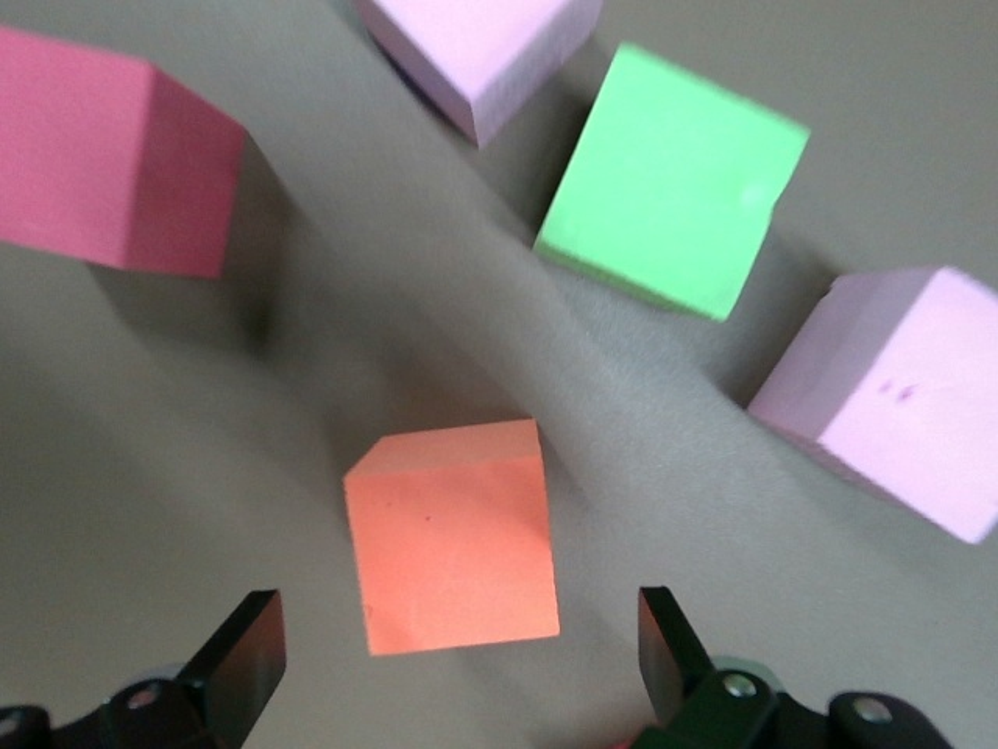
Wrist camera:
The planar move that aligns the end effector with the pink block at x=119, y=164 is 10.0 cm left and 12.0 cm up.
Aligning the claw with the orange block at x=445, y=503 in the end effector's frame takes 0.6 cm left and 2.0 cm up.
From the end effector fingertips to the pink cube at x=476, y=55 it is 14.9 cm.
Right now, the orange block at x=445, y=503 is 2.8 cm from the gripper tips.
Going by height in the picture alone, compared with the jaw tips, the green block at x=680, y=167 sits higher.
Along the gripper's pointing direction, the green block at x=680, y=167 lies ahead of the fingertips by 1.7 cm.
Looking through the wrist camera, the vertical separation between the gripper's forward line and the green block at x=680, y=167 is 11.7 cm up.
